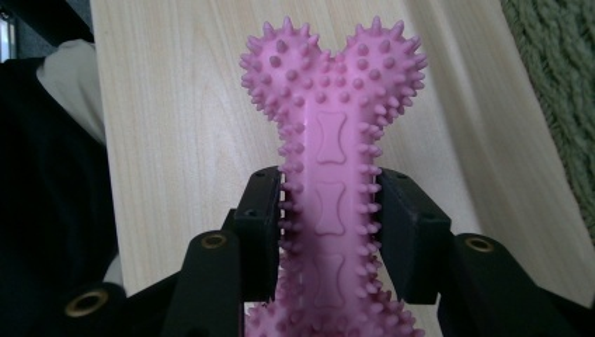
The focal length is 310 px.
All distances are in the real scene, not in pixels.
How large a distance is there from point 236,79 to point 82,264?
208 mm

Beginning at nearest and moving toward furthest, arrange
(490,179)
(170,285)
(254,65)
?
(170,285), (254,65), (490,179)

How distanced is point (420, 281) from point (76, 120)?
32.5cm

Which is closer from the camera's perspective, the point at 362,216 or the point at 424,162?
the point at 362,216

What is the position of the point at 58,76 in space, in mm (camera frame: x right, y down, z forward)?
(-225, -86, 285)

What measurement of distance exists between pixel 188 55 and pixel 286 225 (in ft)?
0.49

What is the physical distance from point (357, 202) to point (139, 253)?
143 mm

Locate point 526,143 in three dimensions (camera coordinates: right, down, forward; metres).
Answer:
(0.110, -0.012, 0.145)

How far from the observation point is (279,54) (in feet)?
0.26

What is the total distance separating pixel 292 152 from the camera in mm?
79

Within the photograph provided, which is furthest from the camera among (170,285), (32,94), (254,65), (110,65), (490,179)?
(32,94)

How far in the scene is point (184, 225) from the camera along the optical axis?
6.54 inches

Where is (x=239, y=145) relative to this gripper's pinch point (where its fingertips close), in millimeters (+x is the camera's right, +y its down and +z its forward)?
(-41, -19, 57)

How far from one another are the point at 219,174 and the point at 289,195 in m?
0.10

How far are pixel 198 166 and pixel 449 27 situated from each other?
0.510 ft

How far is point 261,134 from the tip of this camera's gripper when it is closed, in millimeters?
67

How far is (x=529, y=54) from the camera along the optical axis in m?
0.14

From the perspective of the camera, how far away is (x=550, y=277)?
134 mm

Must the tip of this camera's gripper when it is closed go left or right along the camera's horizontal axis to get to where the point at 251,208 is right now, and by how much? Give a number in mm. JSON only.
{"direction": "left", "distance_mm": 19}

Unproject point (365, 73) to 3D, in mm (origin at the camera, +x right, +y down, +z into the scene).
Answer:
(18, -24, 79)

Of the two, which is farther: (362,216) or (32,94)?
(32,94)

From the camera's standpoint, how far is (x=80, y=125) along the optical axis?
28.4cm

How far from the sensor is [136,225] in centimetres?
17.1

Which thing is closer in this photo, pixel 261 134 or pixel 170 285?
pixel 170 285

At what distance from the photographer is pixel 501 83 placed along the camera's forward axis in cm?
15.2

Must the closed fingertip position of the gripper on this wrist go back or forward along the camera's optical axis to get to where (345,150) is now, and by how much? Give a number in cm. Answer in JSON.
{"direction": "back", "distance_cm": 3.6}

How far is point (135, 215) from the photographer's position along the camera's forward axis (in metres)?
0.17
